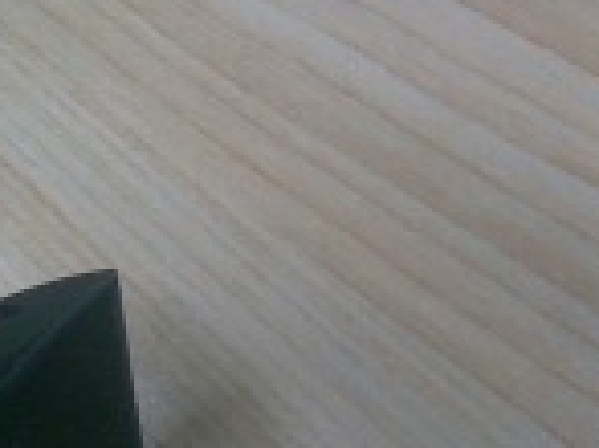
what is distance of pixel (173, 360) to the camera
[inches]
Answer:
Somewhere near 6in.
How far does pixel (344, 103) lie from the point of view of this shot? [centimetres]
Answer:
Approximately 16cm.
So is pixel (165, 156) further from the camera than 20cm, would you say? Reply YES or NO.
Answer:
NO
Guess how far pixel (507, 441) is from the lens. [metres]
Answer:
I'd estimate 0.13m.
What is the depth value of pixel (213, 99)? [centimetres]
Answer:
Roughly 17cm.
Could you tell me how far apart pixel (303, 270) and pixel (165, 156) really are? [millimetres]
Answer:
Estimated: 34mm.
